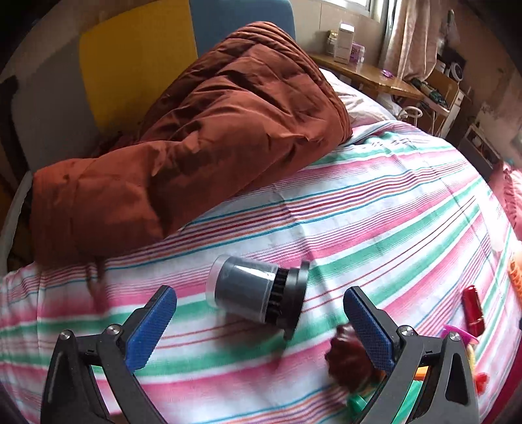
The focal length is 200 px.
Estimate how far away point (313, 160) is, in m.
0.24
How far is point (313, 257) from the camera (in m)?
0.18
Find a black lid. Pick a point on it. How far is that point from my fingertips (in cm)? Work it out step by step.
Where the fingertips would meet: pixel (258, 280), depth ≈ 13.1 cm
Black lid: pixel (295, 298), depth ≈ 11.0 cm
Forward = object depth - fingertip depth = 11.0 - 13.1 = -2.1 cm
Right of the fingertips ≈ 2.1 cm
Down from the fingertips ≈ 0.6 cm
Total distance = sqrt(forward^2 + right^2 + down^2) = sqrt((-2.1)^2 + 2.1^2 + 0.6^2) = 3.0 cm
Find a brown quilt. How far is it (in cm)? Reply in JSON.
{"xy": [196, 130], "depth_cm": 17.6}
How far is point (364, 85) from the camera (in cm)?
54.4
